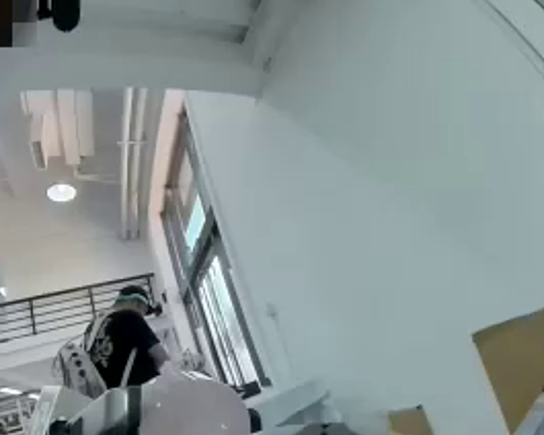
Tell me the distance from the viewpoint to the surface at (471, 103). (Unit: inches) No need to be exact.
About 33 inches.

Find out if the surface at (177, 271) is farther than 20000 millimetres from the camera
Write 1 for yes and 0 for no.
0

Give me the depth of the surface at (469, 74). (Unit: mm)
The depth is 839 millimetres.

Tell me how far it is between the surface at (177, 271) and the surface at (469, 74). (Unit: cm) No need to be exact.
Estimated: 634 centimetres.

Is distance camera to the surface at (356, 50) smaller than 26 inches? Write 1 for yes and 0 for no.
0

